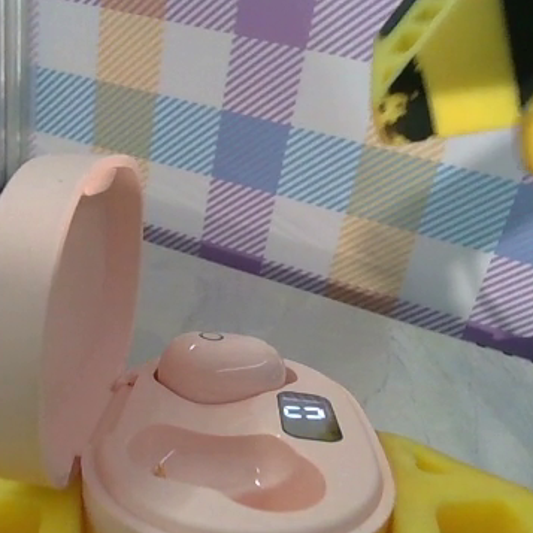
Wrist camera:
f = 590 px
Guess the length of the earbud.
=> Around 21mm long.
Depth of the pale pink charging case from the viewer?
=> Around 60mm.
